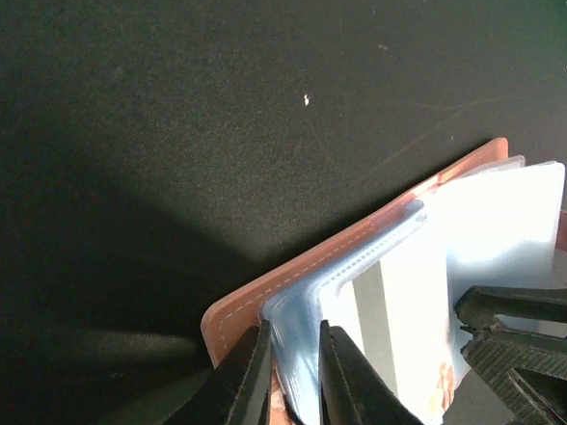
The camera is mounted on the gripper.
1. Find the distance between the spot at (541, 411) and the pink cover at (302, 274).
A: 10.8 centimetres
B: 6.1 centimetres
A: 10.8 centimetres
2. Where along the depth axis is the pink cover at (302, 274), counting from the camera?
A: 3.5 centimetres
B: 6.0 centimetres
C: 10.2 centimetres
C: 10.2 centimetres
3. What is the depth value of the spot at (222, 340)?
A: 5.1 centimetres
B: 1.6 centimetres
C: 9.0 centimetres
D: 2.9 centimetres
C: 9.0 centimetres
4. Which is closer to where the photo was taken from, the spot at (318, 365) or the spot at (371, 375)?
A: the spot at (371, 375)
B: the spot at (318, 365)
A: the spot at (371, 375)
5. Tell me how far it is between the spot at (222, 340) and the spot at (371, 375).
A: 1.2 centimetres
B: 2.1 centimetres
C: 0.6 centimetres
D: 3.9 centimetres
D: 3.9 centimetres
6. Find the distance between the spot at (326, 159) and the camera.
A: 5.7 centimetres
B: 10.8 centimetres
B: 10.8 centimetres
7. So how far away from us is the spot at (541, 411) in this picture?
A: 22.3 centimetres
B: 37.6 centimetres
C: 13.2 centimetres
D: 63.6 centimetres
C: 13.2 centimetres
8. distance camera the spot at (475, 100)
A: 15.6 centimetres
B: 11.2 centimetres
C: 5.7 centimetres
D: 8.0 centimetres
A: 15.6 centimetres
